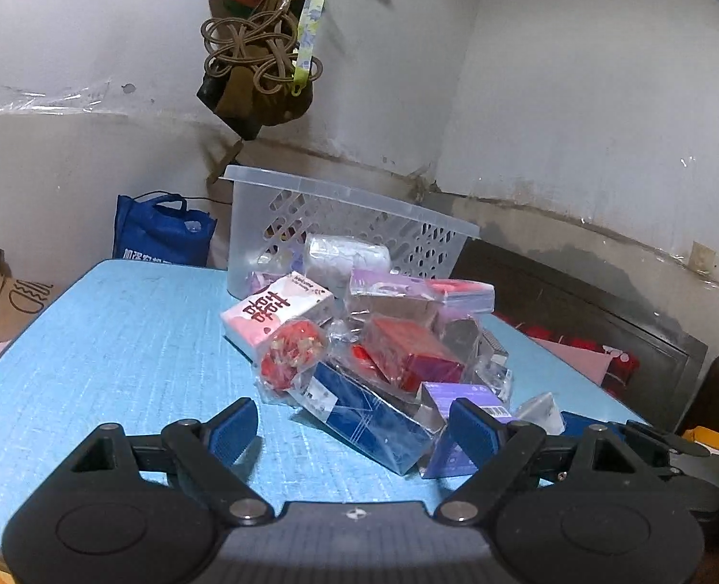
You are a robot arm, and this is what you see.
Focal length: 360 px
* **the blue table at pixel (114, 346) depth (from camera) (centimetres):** 20.1
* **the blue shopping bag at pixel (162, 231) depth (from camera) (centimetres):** 73.3
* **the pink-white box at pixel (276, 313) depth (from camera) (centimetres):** 23.8
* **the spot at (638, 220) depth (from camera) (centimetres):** 86.5
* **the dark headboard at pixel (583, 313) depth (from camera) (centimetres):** 95.4
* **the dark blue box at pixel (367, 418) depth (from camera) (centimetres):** 16.5
